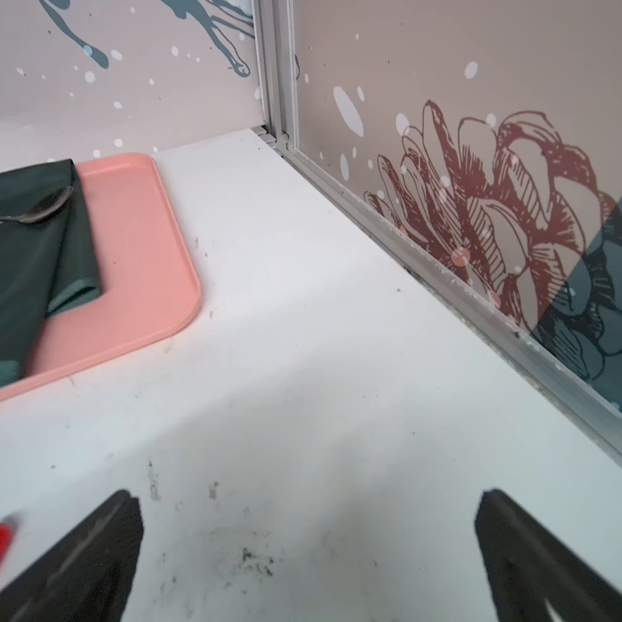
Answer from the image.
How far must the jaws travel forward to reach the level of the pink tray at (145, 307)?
6.7 in.
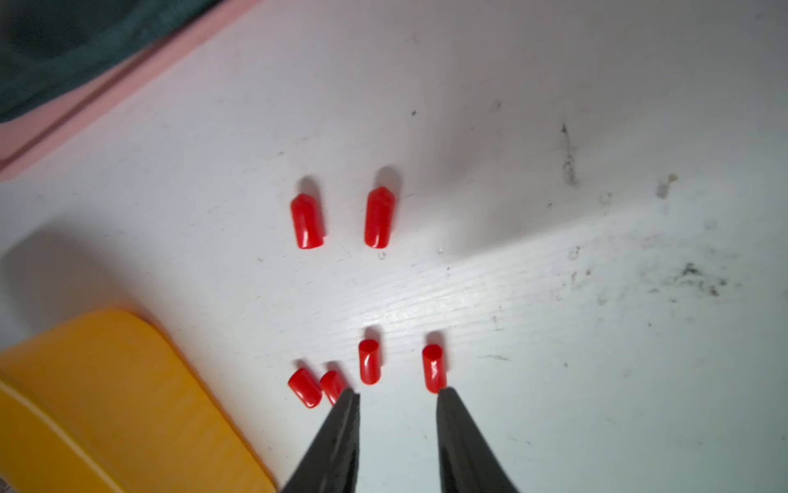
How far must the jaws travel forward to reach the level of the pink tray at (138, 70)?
3.3 in.
